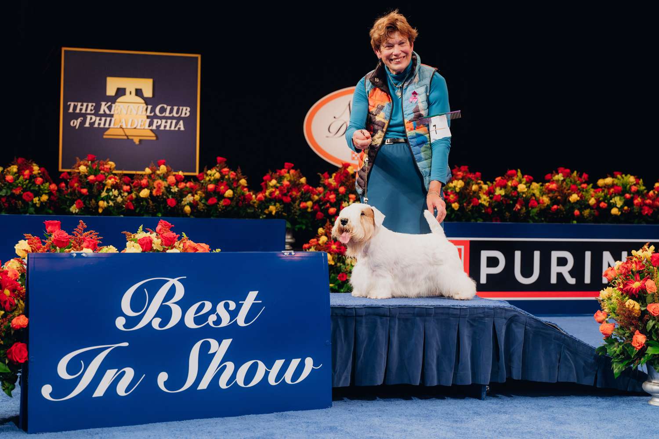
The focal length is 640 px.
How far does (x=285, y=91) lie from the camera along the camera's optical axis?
6320mm

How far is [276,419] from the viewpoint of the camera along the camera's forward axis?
231cm

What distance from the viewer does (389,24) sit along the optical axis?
2.93 meters

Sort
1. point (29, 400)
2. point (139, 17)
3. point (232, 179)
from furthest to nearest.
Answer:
1. point (139, 17)
2. point (232, 179)
3. point (29, 400)

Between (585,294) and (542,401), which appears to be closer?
(542,401)

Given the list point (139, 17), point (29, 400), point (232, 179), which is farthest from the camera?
point (139, 17)

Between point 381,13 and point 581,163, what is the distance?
263cm

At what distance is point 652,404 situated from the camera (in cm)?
270

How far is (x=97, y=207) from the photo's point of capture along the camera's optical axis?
463cm

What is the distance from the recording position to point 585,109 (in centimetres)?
675

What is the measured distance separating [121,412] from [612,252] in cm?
433

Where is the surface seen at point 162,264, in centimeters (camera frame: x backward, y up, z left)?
(-228, -16, 60)

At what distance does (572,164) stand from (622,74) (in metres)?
1.10

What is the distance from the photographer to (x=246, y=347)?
2371mm

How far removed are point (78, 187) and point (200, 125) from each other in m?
1.90

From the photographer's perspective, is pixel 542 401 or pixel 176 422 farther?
pixel 542 401

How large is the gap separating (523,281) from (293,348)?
3.15 metres

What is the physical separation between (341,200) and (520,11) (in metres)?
3.11

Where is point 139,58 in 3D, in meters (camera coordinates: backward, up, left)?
(-6.15, 1.55, 1.83)

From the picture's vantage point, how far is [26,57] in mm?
5930

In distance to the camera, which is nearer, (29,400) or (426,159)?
(29,400)

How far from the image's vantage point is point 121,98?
6203 millimetres

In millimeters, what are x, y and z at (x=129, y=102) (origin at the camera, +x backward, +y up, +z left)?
(-6227, 1137, 1947)
